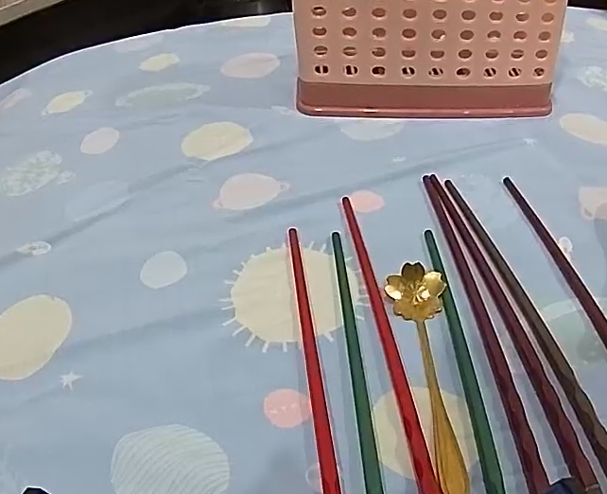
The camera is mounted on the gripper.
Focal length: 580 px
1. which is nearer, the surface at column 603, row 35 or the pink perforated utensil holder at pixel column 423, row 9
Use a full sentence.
Of the surface at column 603, row 35 and the pink perforated utensil holder at pixel column 423, row 9, the camera is closer to the pink perforated utensil holder at pixel column 423, row 9.
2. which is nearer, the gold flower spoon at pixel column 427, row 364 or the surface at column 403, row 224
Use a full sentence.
Of the gold flower spoon at pixel column 427, row 364 and the surface at column 403, row 224, the camera is closer to the gold flower spoon at pixel column 427, row 364.
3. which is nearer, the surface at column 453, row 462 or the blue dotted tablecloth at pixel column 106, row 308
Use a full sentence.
Of the surface at column 453, row 462 and the blue dotted tablecloth at pixel column 106, row 308, the camera is closer to the surface at column 453, row 462.
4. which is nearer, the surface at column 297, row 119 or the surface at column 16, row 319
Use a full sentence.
Of the surface at column 297, row 119 and the surface at column 16, row 319, the camera is closer to the surface at column 16, row 319.
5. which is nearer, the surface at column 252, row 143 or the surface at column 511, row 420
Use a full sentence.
Of the surface at column 252, row 143 and the surface at column 511, row 420, the camera is closer to the surface at column 511, row 420.
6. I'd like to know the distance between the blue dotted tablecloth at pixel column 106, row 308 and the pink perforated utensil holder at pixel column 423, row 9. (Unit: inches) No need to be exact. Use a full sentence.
The direct distance between the blue dotted tablecloth at pixel column 106, row 308 and the pink perforated utensil holder at pixel column 423, row 9 works out to 10 in.
